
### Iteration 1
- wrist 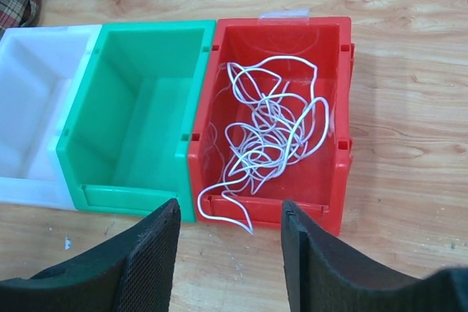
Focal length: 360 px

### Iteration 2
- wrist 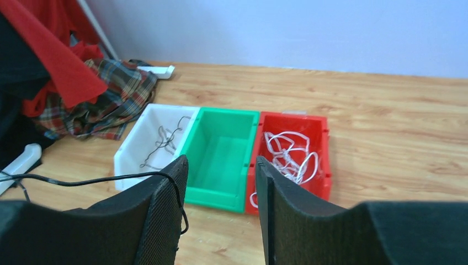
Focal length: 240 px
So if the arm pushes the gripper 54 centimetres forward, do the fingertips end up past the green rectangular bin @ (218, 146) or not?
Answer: yes
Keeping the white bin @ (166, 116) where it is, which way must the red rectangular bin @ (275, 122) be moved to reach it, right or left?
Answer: left
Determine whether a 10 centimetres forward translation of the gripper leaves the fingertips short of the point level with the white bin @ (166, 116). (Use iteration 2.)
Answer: yes
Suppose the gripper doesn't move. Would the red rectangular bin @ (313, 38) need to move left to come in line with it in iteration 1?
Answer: yes
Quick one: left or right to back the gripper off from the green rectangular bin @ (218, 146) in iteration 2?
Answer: right
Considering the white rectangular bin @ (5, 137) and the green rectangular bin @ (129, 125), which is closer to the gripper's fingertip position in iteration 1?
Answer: the green rectangular bin
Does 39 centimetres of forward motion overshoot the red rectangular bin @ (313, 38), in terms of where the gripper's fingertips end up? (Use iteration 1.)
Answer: yes
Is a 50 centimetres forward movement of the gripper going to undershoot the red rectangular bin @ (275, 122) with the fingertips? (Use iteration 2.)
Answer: no
